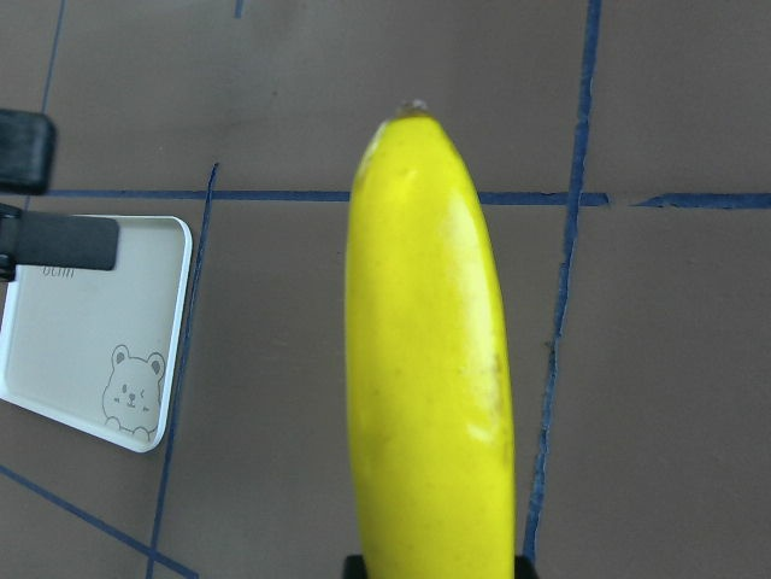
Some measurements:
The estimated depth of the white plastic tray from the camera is 70 cm.
